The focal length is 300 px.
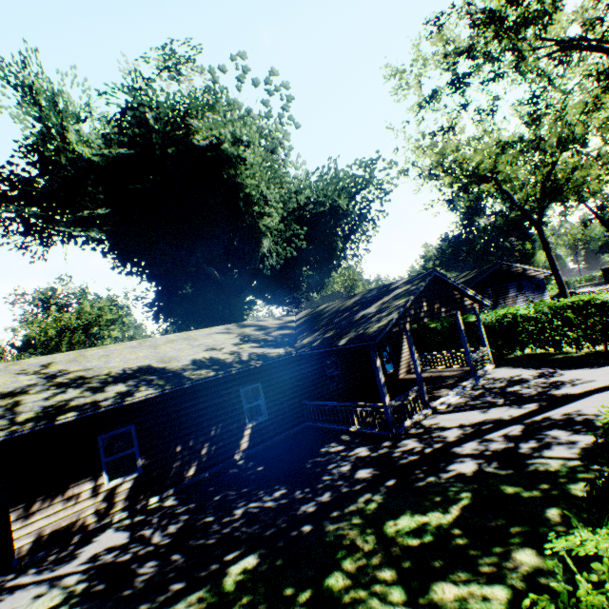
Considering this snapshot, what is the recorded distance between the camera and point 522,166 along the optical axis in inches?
1259

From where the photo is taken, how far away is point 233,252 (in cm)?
2980

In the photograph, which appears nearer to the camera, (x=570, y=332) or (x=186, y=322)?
(x=570, y=332)

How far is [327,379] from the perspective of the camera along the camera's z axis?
15953mm

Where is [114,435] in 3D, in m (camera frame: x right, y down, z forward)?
(-11.15, 7.69, 17.89)

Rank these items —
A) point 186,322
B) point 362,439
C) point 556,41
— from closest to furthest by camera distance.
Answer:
1. point 362,439
2. point 556,41
3. point 186,322

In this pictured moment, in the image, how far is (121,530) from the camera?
8797 mm

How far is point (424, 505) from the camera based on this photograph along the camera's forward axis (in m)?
6.79

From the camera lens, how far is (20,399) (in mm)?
9148

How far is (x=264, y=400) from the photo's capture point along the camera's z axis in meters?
13.4

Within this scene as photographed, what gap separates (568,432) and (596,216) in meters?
43.8

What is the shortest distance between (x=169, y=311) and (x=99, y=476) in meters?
22.8

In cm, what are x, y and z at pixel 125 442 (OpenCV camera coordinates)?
(-1069, 819, 1814)

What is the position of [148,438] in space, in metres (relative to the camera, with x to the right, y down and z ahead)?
(-5.29, 4.54, 10.34)

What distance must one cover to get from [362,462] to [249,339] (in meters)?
8.17

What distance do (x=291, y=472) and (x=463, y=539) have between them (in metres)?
5.65

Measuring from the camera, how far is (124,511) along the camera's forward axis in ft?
31.2

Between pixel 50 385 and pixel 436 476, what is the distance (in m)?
12.1

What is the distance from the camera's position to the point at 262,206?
66.8ft

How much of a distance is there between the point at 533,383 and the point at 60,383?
60.2ft

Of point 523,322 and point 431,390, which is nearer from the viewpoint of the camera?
point 431,390

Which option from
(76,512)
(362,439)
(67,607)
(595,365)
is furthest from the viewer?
(595,365)

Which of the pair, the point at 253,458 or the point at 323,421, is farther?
the point at 323,421
